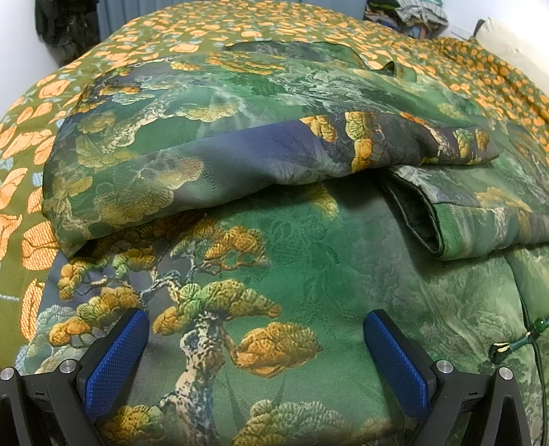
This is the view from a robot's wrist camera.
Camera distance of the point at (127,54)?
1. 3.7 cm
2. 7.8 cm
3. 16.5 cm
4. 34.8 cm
4.
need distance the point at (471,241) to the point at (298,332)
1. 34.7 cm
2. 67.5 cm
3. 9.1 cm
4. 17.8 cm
3.
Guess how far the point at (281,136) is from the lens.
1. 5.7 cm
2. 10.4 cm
2.
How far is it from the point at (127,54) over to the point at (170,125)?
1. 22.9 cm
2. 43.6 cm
2.
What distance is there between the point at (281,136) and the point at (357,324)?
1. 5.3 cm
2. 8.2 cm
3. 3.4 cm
2.
